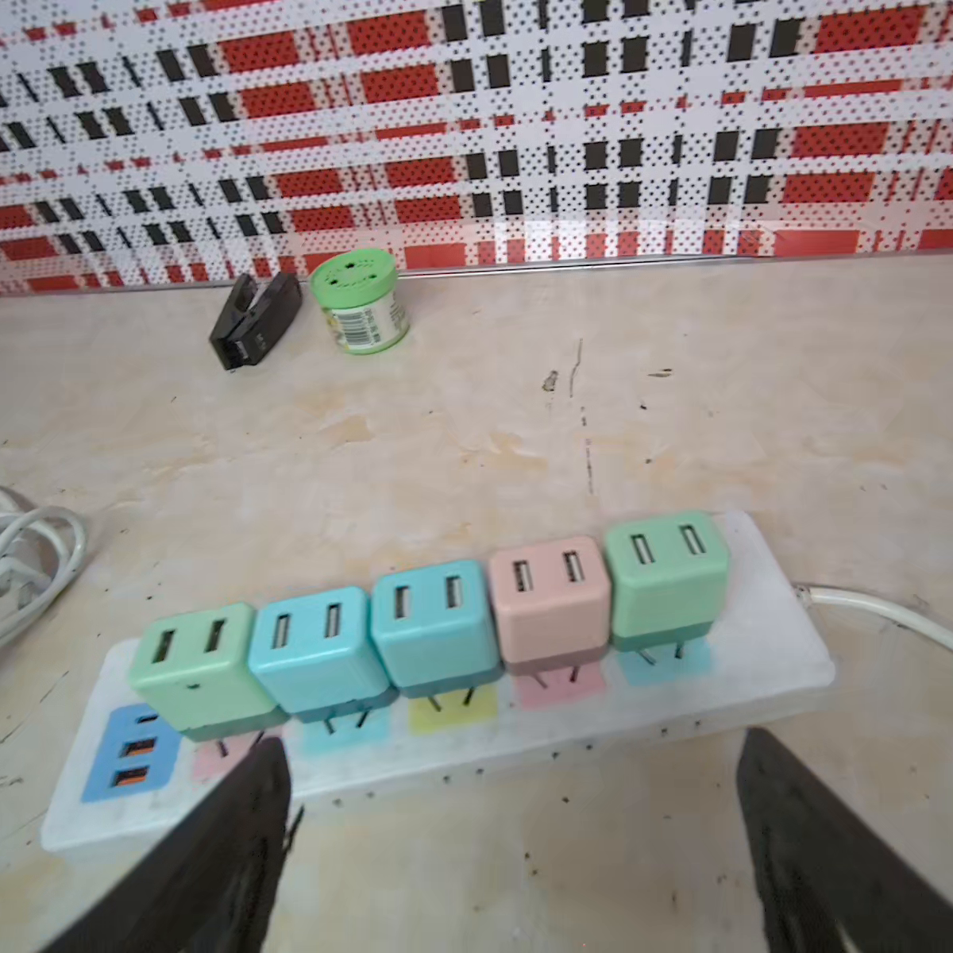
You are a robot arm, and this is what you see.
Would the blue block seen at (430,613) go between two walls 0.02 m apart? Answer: No.
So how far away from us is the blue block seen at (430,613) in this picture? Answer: Around 18.0 cm.
